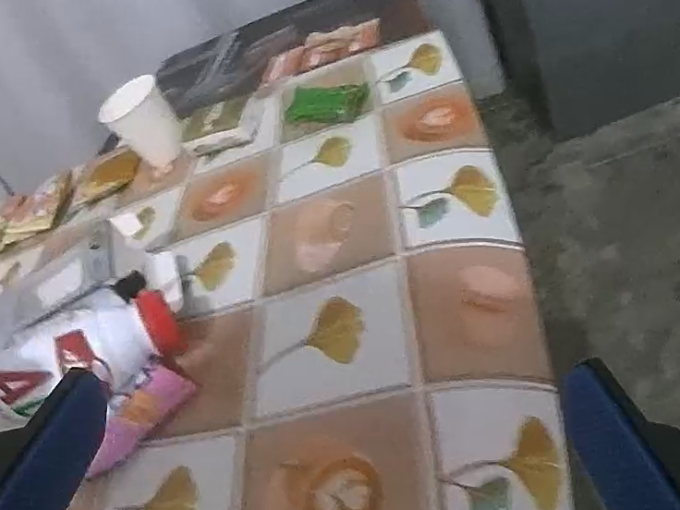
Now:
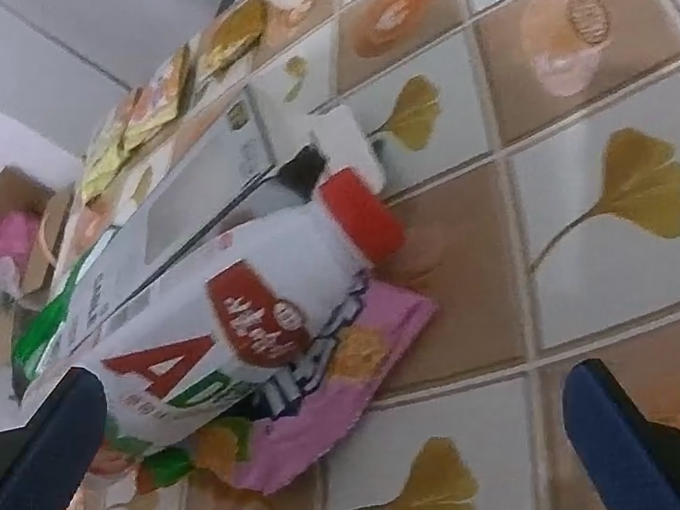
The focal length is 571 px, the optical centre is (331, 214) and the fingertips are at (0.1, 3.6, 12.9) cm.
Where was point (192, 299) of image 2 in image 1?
[41, 348]
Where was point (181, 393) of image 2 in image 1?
[22, 404]
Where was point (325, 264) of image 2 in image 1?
[131, 346]
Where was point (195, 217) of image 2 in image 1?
[51, 300]
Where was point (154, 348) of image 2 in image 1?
[12, 372]
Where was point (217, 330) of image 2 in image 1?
[55, 368]
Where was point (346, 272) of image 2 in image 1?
[143, 354]
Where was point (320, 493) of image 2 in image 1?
[100, 497]
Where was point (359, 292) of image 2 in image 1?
[149, 370]
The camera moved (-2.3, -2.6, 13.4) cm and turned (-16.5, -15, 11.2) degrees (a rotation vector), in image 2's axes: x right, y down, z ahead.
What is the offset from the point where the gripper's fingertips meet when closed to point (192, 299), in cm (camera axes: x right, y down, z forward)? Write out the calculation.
In image 1: (41, 348)
Lens distortion: too large to triangulate
Depth by eye ≈ 21.9 cm
Right of the camera ≈ -5.5 cm
Down from the camera ≈ 3.4 cm
Offset = (right, down, depth) - fingertips = (-5.5, 3.4, 21.9) - (0.1, 3.6, 12.9) = (-5.6, -0.2, 9.0) cm
If I closed now, would that point be between the fingertips? no
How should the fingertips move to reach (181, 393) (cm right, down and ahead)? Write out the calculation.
In image 1: (22, 404)
Lens distortion: too large to triangulate
Depth by eye ≈ 21.8 cm
Right of the camera ≈ -6.1 cm
Down from the camera ≈ 7.2 cm
Offset = (right, down, depth) - fingertips = (-6.1, 7.2, 21.8) - (0.1, 3.6, 12.9) = (-6.2, 3.6, 8.9) cm
If I closed now, would that point be between the fingertips? no
